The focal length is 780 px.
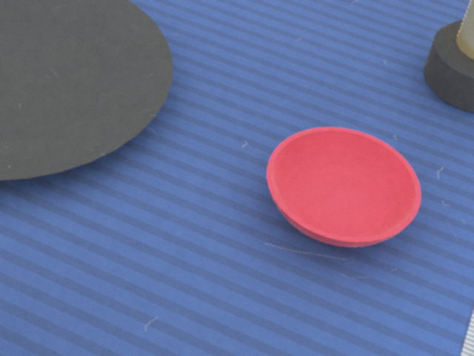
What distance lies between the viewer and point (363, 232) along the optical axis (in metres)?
0.45

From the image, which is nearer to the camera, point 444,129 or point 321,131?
point 321,131

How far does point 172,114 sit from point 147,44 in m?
0.06

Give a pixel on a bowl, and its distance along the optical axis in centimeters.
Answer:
(343, 186), 47.6 centimeters

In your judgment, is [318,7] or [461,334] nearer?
[461,334]

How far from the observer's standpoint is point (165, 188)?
18.32 inches

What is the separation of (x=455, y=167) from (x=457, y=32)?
4.14 inches

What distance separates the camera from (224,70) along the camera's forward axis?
54.6cm

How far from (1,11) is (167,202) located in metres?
0.21

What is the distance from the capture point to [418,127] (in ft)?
1.73

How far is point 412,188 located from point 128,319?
179 millimetres

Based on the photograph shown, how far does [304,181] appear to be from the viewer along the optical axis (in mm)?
475

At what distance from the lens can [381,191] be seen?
0.47m

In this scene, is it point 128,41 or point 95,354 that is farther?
point 128,41

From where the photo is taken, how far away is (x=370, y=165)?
0.48m

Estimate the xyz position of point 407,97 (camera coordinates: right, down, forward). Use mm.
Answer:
(119, -56, 547)

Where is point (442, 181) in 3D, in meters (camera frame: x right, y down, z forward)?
(0.130, 0.002, 0.494)

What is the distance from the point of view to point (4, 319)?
0.39 metres
